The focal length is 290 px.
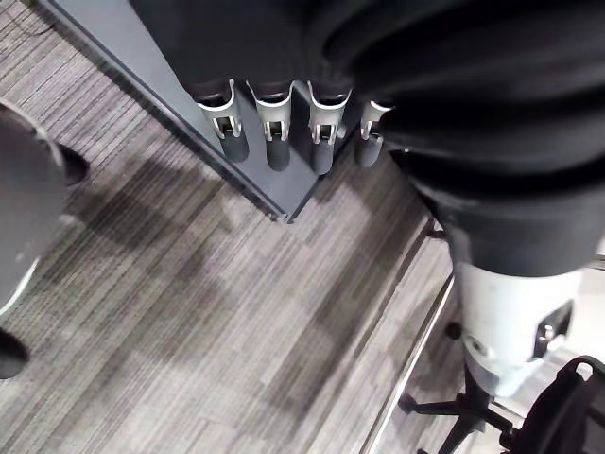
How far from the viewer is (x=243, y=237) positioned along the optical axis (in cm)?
64.5

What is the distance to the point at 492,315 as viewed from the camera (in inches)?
4.00

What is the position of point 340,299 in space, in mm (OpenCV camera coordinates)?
(82, 176, 796)

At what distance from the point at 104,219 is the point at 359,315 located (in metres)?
0.656

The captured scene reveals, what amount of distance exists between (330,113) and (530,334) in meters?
0.120

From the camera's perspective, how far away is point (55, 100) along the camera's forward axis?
46.7 cm

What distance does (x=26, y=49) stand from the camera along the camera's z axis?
1.449 feet

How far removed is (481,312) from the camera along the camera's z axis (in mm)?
102

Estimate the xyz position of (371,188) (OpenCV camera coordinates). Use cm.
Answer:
(16.9, -13.3, 81.2)

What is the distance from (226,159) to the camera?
0.474m

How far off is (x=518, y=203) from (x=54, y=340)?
0.686m

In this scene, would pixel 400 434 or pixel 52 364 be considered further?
pixel 400 434

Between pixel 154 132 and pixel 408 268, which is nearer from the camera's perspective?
pixel 154 132

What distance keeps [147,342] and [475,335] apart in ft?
2.048

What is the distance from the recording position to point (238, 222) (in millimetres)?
637

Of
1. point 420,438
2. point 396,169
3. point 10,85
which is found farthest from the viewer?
point 420,438

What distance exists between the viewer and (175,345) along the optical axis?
597 millimetres

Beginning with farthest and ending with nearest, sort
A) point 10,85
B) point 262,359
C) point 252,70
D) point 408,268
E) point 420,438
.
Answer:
1. point 420,438
2. point 408,268
3. point 262,359
4. point 10,85
5. point 252,70

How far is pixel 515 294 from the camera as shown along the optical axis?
89mm

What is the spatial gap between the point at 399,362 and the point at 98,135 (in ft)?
3.226

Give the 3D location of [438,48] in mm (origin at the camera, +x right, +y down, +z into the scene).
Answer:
(22, -32, 50)

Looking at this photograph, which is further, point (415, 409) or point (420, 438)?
point (420, 438)

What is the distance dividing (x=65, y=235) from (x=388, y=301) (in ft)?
2.613
